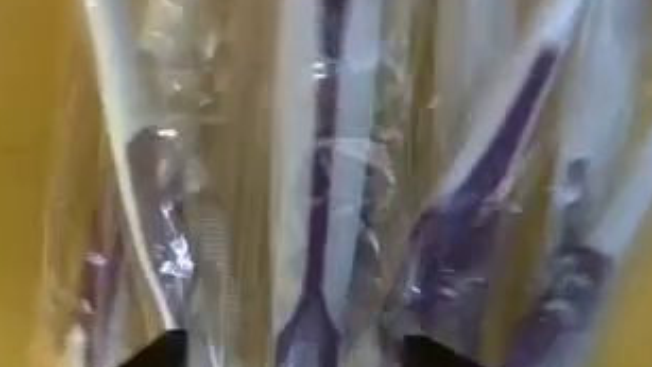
Along the viewing direction, how far away is the wrapped purple toothbrush at (302, 329), in metres? -> roughly 0.119 m
What's the range from the camera to the surface at (221, 245), in metres? -> roughly 0.115 m
Check: the surface at (211, 287) nearer than 0.06 m to camera? (yes/no) -> no
For this image, determine the depth of the surface at (362, 327). Give it in metres. -> roughly 0.123 m
Give me the range from the camera to the surface at (249, 41). Give it in metres. -> roughly 0.111 m
